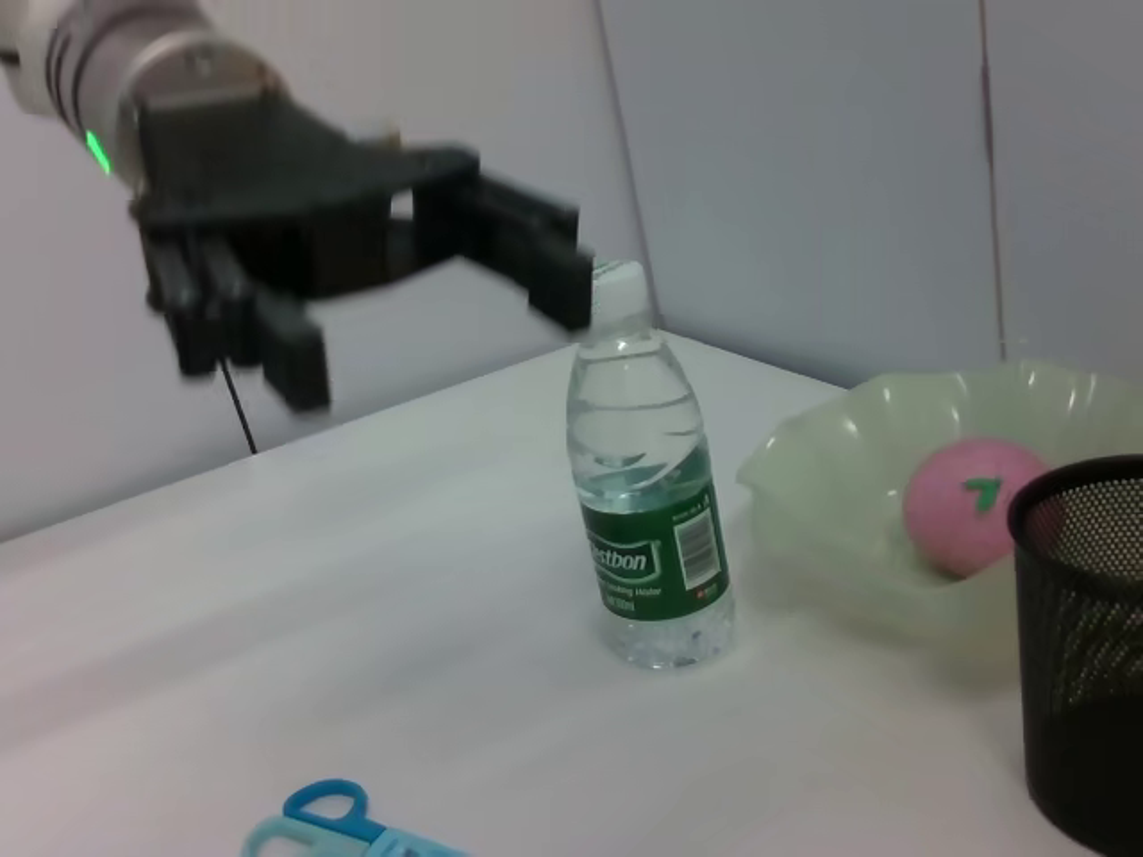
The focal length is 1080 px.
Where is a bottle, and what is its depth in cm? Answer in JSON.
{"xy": [636, 438], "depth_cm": 44.2}
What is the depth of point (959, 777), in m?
0.39
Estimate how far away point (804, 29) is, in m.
0.68
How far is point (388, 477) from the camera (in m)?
0.76
